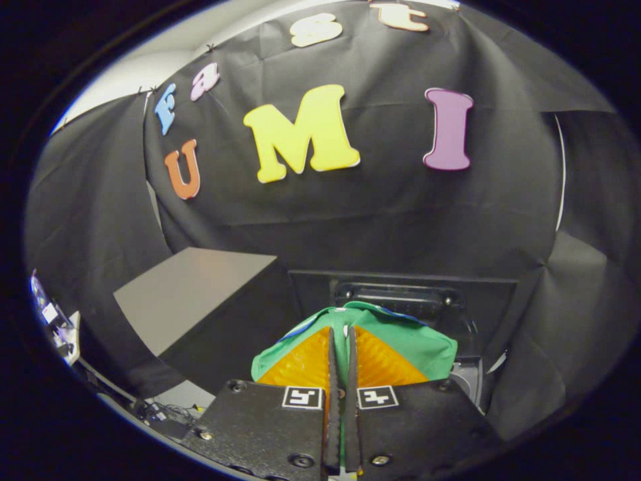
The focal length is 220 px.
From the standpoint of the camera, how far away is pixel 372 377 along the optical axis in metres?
0.079

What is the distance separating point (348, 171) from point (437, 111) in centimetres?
34.1

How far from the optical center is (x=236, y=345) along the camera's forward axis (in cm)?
30.9

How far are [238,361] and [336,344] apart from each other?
11.81 inches

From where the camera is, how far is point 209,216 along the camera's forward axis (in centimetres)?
87.1

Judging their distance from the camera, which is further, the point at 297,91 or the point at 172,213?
the point at 172,213

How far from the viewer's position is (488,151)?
0.408m

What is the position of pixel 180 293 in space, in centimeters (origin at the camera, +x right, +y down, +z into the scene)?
(-26.5, 11.0, 32.6)

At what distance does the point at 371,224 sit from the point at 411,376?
60.7cm

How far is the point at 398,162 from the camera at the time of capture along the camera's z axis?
534 millimetres

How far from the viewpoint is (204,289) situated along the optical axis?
0.336 meters

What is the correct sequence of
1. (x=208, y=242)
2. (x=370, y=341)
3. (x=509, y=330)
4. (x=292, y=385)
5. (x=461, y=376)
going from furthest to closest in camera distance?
1. (x=208, y=242)
2. (x=509, y=330)
3. (x=461, y=376)
4. (x=370, y=341)
5. (x=292, y=385)

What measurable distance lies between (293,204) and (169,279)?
18.53 inches

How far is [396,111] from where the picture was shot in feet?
1.505

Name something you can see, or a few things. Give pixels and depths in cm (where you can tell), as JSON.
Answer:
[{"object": "green cloth", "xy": [405, 348], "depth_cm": 12.0}, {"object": "dark washing machine", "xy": [405, 297]}, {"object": "grey box", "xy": [192, 294], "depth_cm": 32.1}]

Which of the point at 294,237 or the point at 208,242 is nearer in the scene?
the point at 294,237

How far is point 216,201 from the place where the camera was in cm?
81.9

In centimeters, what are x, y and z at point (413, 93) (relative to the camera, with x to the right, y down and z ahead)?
(23.8, -47.0, 41.1)
